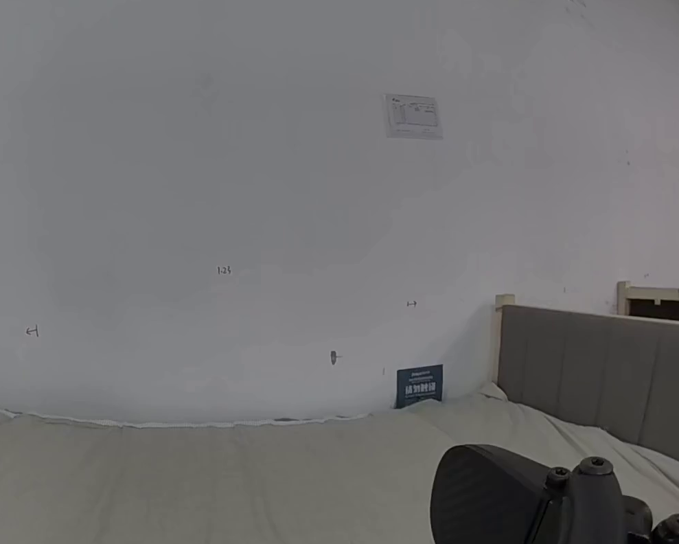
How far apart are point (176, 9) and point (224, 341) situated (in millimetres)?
1166

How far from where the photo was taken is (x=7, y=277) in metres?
0.95

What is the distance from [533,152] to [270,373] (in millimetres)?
1332

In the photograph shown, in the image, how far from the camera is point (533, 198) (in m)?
1.49

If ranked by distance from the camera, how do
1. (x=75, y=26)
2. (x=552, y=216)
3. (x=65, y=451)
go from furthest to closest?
(x=552, y=216)
(x=75, y=26)
(x=65, y=451)

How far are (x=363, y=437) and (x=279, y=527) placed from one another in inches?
17.90

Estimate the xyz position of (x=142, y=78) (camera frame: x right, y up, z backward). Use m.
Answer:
(-0.616, 0.649, -1.066)

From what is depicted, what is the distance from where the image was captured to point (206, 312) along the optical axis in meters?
1.14

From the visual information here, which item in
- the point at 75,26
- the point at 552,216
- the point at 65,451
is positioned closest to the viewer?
the point at 65,451

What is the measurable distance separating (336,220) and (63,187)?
896mm

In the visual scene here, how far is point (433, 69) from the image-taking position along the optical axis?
1.36 m

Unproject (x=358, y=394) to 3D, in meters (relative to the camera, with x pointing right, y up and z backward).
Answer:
(0.075, -0.402, -1.275)

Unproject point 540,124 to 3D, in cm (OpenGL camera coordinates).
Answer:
(90.3, 59.2, -151.1)

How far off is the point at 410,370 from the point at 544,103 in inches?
49.74

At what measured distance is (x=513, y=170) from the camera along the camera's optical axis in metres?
1.46

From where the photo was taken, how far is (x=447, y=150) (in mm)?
1371

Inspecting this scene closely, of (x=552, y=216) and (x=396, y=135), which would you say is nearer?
(x=396, y=135)

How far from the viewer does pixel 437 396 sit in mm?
1351

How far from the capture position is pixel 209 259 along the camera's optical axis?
113.9 cm

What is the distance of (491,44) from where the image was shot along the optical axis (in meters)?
1.46

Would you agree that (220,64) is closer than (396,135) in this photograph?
Yes

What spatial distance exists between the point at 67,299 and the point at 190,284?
1.339 ft

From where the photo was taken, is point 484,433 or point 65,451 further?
point 484,433
